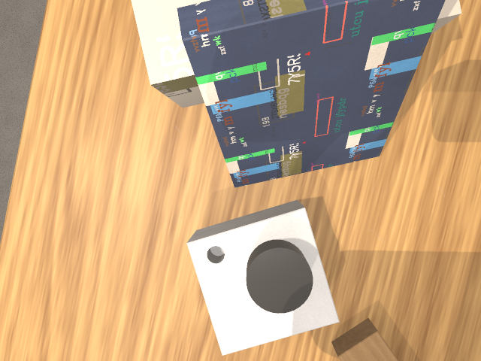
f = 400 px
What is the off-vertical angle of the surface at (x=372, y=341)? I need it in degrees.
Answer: About 89 deg.
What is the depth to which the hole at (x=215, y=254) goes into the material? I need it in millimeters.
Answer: About 16 millimeters.
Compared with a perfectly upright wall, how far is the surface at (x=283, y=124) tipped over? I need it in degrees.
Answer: About 28 deg.
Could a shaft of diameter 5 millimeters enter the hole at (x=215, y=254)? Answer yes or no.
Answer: Yes.
